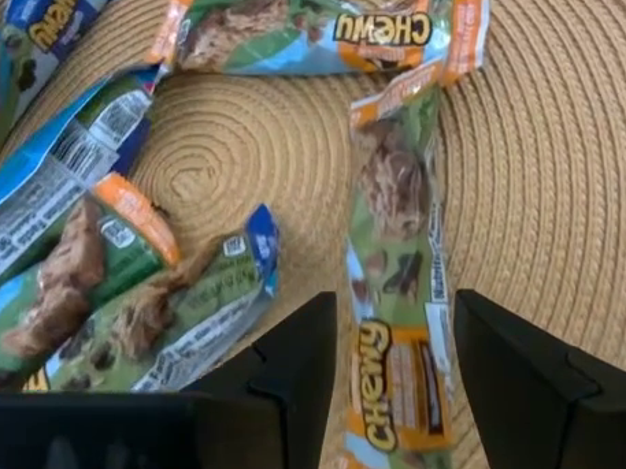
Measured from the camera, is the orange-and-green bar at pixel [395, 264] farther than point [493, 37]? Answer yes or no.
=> no
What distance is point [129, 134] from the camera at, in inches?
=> 7.0 inches
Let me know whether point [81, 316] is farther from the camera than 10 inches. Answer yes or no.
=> no
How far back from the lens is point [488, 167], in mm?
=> 158 millimetres
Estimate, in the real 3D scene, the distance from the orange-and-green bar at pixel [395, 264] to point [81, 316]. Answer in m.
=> 0.106 metres
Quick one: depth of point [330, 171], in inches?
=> 6.8 inches
